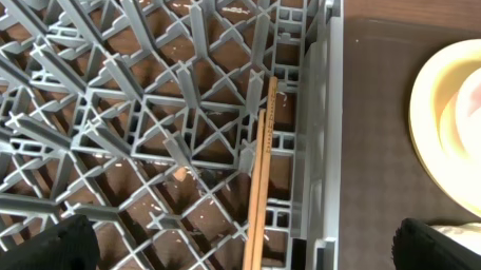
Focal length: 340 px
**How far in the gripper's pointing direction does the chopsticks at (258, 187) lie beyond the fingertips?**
Something like 6.3 in.

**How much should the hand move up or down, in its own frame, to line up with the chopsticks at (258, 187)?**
Move the gripper 4.3 in down.

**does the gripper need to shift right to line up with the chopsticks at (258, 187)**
Yes.

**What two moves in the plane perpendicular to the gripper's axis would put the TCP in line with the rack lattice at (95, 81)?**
Shift 5.5 in left and 1.6 in down.

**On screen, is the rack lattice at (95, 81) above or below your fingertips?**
The rack lattice at (95, 81) appears above the fingertips in the image.

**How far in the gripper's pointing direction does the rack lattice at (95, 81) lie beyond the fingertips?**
About 9.0 in.

